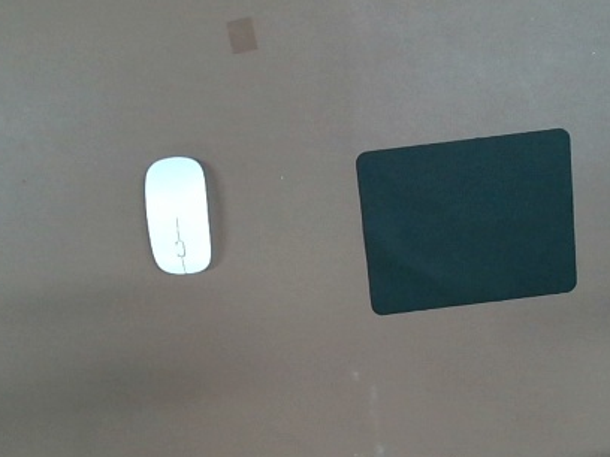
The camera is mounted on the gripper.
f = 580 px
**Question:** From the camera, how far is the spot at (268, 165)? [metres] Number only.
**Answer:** 0.560

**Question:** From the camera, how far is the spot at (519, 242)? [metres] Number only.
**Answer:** 0.576

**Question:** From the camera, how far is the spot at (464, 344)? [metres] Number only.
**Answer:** 0.589

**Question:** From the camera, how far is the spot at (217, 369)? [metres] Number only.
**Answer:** 0.586

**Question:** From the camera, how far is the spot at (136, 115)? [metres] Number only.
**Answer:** 0.552

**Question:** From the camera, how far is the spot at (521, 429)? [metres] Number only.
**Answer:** 0.602

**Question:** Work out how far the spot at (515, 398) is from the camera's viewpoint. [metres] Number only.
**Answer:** 0.597

